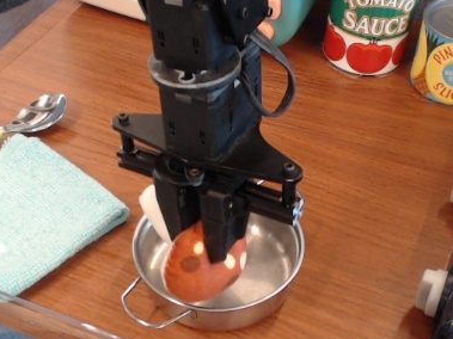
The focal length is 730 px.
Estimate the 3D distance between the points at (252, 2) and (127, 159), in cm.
11.1
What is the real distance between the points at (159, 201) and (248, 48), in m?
0.089
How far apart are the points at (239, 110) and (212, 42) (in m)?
0.049
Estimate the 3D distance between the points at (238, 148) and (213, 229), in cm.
4.3
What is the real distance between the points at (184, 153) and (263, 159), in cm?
3.7
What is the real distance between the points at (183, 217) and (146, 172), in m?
0.030
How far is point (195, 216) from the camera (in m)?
0.378
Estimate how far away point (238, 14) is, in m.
0.291
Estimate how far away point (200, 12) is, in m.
0.283
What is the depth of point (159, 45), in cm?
30.3
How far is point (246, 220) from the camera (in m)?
0.373
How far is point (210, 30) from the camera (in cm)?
29.0
